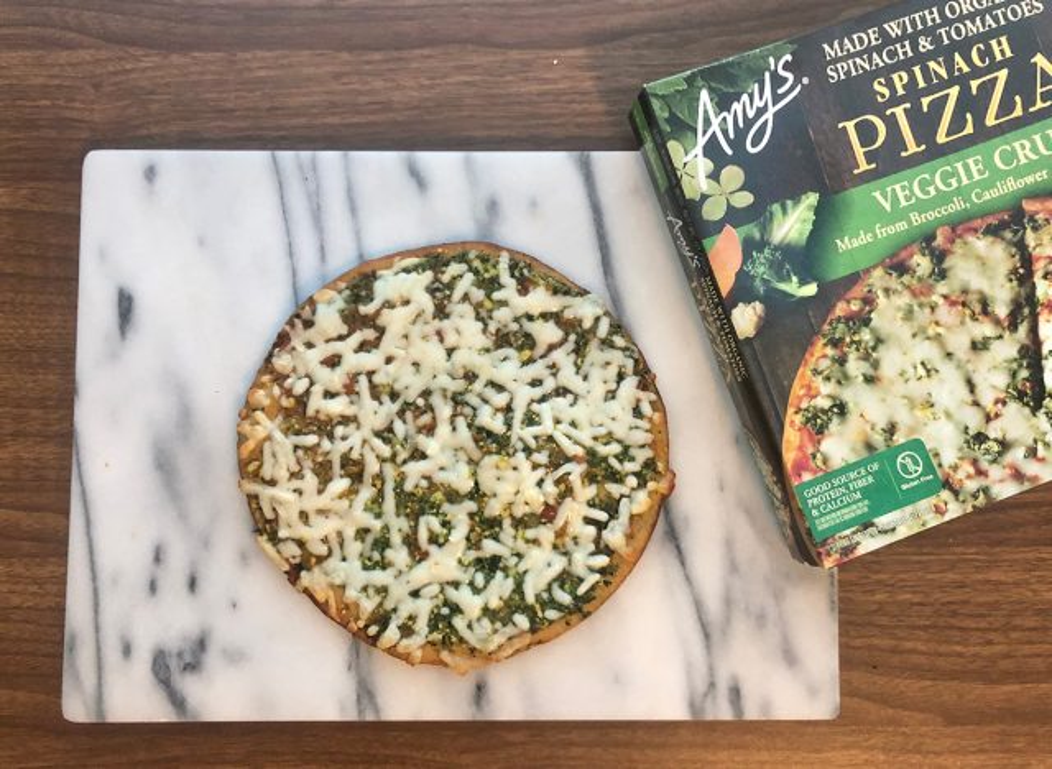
1. Range to the pizza seen at (454, 454)?
83.4 cm
2. Camera-to-marble cutting board range?
85.6 cm
3. I want to know how far the spot at pixel (832, 268) is from the camera.
82.5 cm
4. Work out how far the spot at pixel (794, 17) is from the camera's viewpoint.
87.8 cm
5. What's the z-distance of the spot at pixel (120, 145) from the camera?
87.2 cm
6. distance from camera to the spot at pixel (275, 273)?
87.0 cm
7. Estimate, in the real 3D scene, the distance from the marble cutting board seen at (194, 520) to the pizza seen at (454, 454).
14.3 cm
